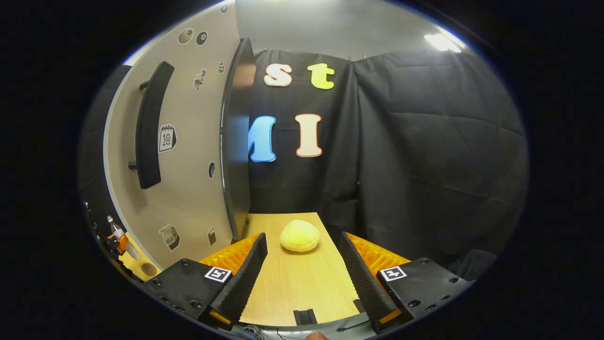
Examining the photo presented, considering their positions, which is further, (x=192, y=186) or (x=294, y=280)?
(x=294, y=280)

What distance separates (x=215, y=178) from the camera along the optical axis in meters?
0.343

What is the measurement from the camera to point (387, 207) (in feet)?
2.711

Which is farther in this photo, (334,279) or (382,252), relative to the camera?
(334,279)

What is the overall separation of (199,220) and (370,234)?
1.006 metres

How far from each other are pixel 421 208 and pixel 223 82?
1.077 metres

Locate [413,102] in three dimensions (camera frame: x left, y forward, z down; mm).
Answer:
(-652, 617, -479)

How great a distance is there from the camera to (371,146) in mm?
912

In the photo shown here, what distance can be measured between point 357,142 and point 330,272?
881 mm

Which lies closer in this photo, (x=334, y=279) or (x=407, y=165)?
(x=334, y=279)

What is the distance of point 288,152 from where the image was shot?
89.6 centimetres

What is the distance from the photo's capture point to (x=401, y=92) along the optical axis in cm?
66.8

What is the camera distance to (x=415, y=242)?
640 mm

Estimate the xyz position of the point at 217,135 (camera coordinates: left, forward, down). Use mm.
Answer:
(221, 338, -112)

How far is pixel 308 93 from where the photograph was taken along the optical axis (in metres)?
0.906

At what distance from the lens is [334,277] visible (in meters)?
0.378

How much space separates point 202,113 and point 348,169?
91.1cm

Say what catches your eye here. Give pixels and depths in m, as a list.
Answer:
- light wooden table [292,283]: 0.352 m
